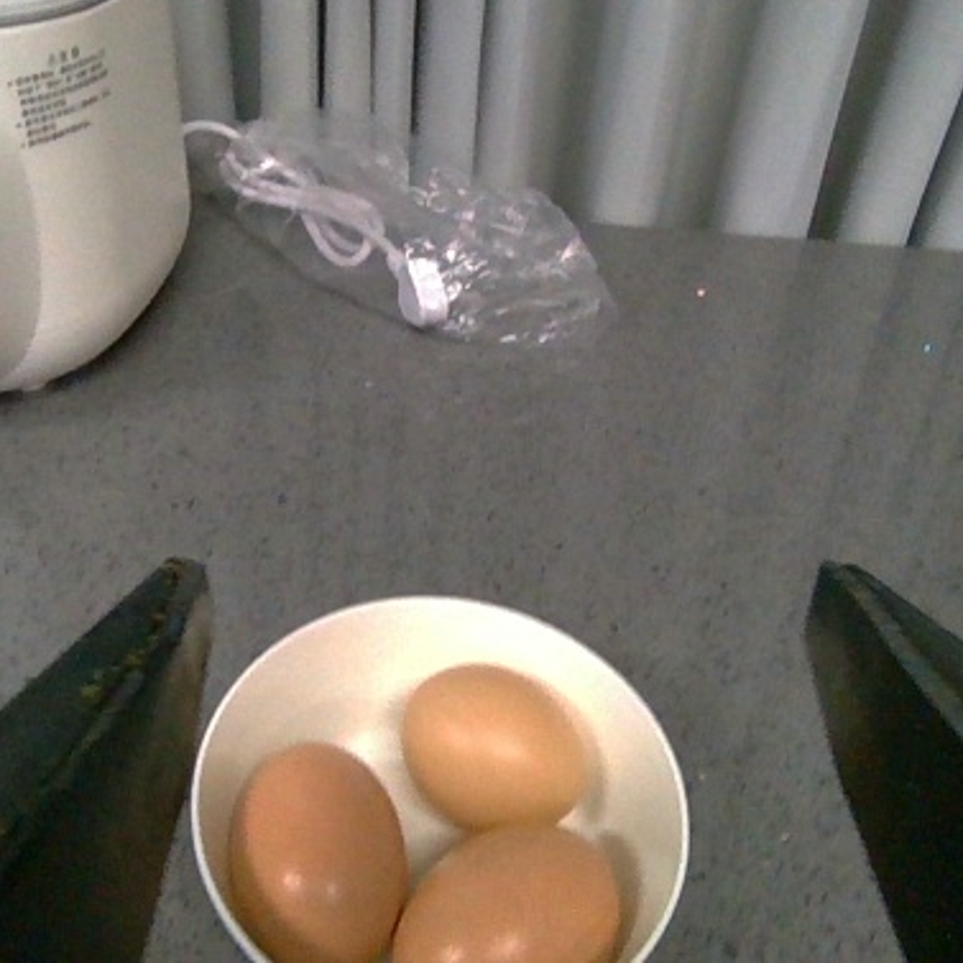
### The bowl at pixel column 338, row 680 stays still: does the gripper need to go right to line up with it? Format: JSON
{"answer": false}

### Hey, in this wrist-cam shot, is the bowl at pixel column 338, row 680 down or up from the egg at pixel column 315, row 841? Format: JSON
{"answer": "up"}

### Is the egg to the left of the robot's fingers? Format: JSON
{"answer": true}

